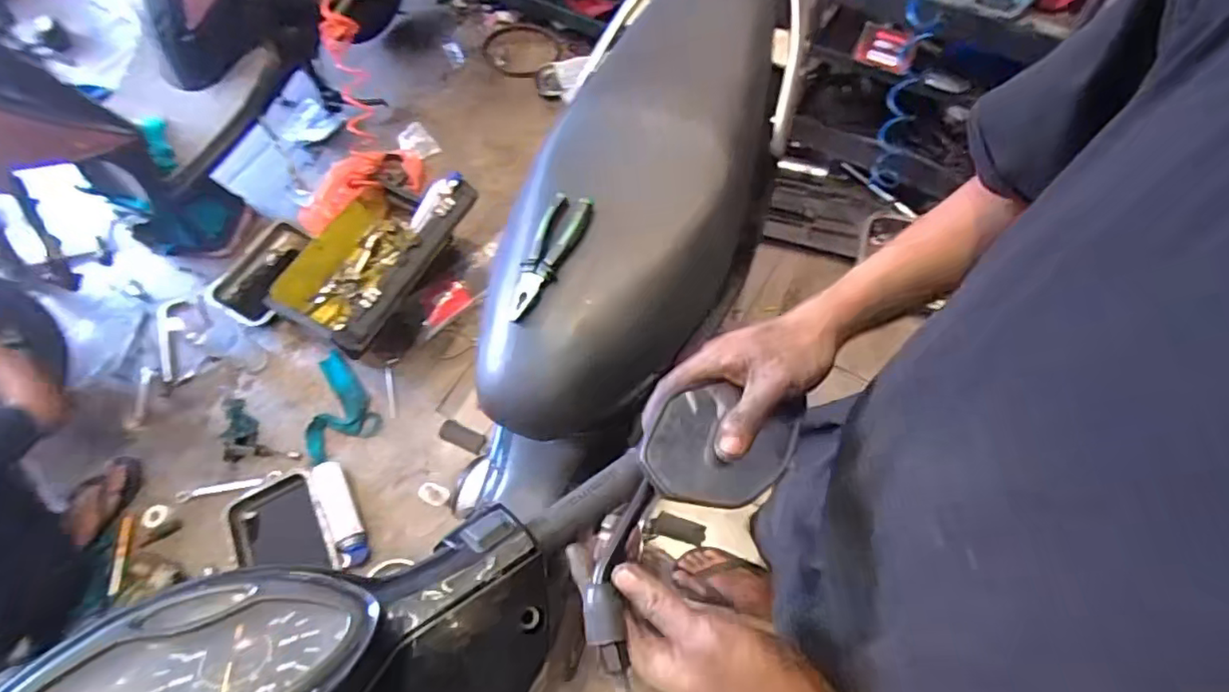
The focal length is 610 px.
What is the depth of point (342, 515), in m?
1.43
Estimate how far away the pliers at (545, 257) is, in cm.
71.7
